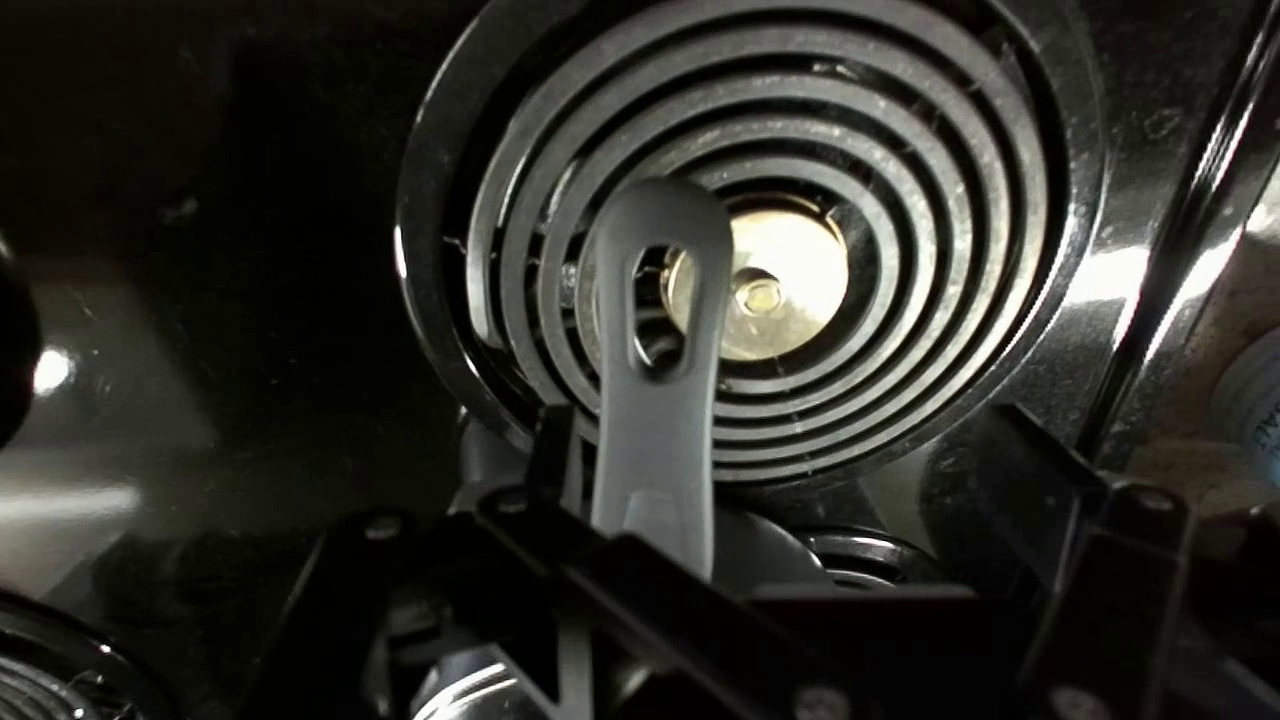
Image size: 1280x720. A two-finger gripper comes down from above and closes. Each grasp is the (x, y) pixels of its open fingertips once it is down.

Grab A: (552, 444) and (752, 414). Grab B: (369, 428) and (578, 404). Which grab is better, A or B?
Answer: A

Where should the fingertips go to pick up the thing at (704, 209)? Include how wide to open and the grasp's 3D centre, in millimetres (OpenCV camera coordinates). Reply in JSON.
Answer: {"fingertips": [[557, 340], [741, 332]], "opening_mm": 50, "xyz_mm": [2, -7, 196]}

